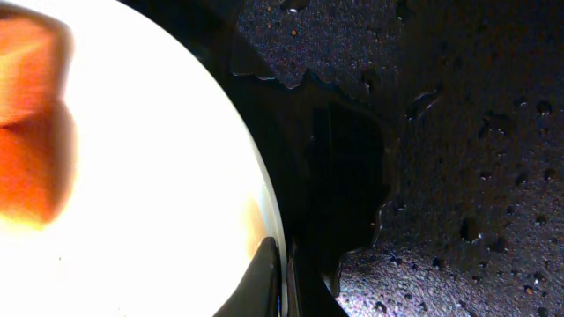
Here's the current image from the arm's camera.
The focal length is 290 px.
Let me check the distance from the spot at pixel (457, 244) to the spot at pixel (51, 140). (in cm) Roughly 15.2 centimetres in a straight line.
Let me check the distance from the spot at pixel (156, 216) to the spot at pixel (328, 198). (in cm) Roughly 6.5 centimetres in a straight line.
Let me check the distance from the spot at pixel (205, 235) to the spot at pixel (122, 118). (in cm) Roughly 5.3 centimetres in a straight line.
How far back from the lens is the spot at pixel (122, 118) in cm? Maybe 10.6 centimetres.
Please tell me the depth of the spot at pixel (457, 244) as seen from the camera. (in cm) Its depth is about 8.9 centimetres.
